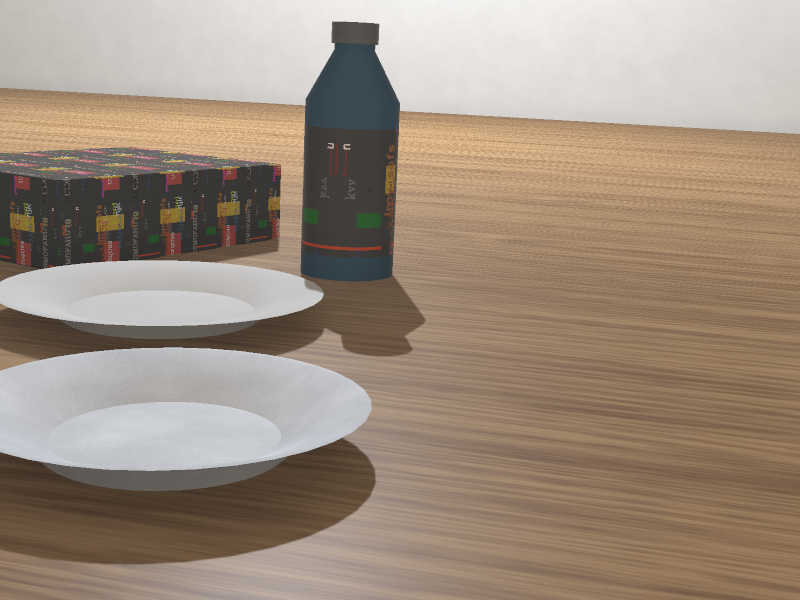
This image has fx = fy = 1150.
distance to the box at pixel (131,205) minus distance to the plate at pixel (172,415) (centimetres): 32.1
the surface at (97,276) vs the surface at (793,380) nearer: surface at (793,380)
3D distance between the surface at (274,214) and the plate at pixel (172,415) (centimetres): 45.7
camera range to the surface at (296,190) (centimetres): 120.9
